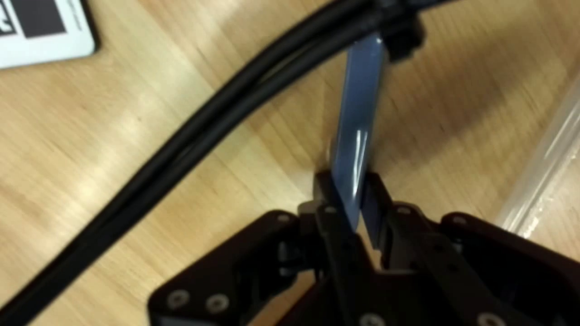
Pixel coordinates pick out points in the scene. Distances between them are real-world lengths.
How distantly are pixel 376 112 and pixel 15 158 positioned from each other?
0.194m

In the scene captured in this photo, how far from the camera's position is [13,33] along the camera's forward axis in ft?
0.498

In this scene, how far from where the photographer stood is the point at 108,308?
22.1 cm

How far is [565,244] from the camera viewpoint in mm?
187

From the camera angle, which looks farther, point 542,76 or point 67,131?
point 67,131

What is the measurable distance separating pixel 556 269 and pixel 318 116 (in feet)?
0.353

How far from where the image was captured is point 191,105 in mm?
166

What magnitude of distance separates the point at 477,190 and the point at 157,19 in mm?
180

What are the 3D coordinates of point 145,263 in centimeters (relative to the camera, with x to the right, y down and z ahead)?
(-8.9, 6.2, 20.5)

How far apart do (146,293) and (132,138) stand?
105 mm

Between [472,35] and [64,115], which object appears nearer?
[472,35]

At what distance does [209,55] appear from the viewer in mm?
157

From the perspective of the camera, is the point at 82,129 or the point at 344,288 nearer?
the point at 344,288

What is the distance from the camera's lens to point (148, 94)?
16.5 cm

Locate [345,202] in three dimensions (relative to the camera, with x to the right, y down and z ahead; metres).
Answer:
(0.028, 0.020, 0.168)

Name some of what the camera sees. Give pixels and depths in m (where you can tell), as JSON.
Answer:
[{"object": "clear plastic utensil", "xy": [546, 167]}, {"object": "fork", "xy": [360, 99], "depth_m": 0.152}]

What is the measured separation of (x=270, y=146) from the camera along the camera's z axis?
172 millimetres

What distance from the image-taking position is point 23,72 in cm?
16.5
